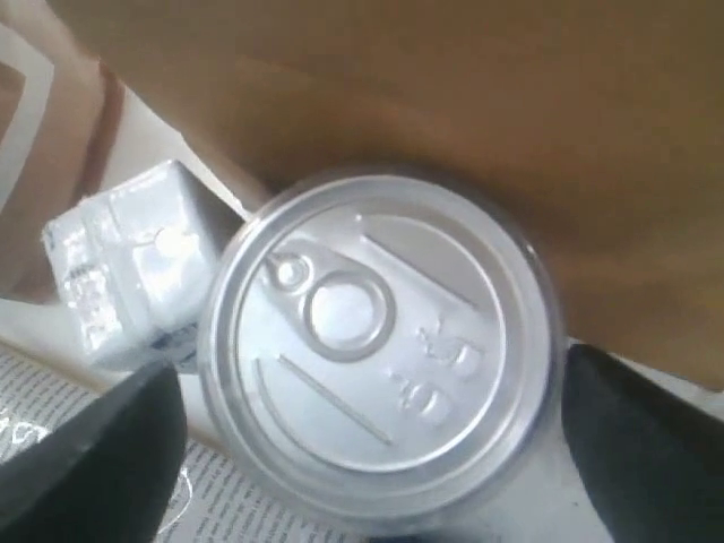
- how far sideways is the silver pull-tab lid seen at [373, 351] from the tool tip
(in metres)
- 0.001 m to the right
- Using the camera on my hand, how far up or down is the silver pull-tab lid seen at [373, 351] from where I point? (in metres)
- 0.016 m up
